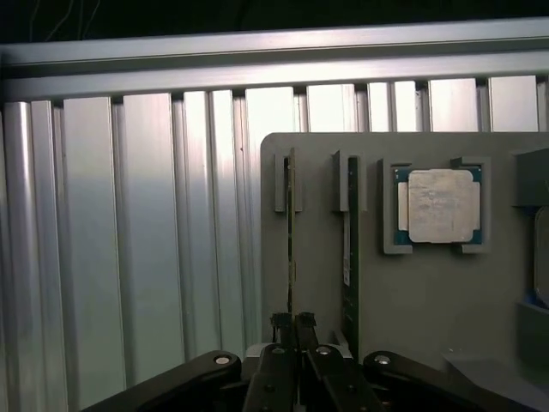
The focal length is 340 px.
**Camera distance of the gray holder located at (412,292)? Tell me briefly.**
Depth: 209 millimetres.

**The square silver chip located at (440,206) is how far from the gray holder located at (412,292)? Tell me briefly.**
Close to 56 millimetres.

**What is the depth value of the square silver chip located at (440,206)? Tell me briefly.**
It's 196 millimetres away.

